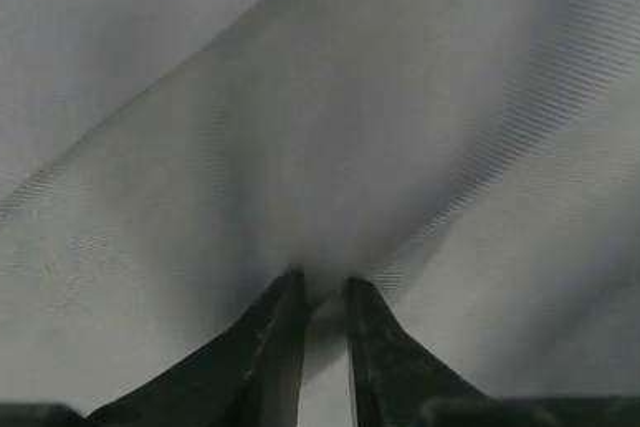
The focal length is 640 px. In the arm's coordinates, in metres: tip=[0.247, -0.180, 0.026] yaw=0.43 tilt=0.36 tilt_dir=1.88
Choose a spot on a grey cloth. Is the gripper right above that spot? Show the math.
Grey cloth: at (559, 101)
Going straight down, the gripper lands at: (322, 281)
Offset right in the image ≈ 0.054 m
Offset up in the image ≈ 0.039 m
Image right, in the arm's axes = (cos(yaw), sin(yaw)) = (cos(0.43), sin(0.43)) = (0.909, 0.417)
Image up, in the arm's axes = (-sin(yaw), cos(yaw)) = (-0.417, 0.909)
Move = offset right × image right + offset up × image up = 0.054 × (0.909, 0.417) + 0.039 × (-0.417, 0.909) = (0.033, 0.058) m
New position = tip + move = (0.247, -0.180) + (0.033, 0.058) = (0.280, -0.122) m
Length of the move = √(0.033² + 0.058²) = 0.067 m
Lined up (within 0.02 m)? 0.067 ≥ 0.02, so no
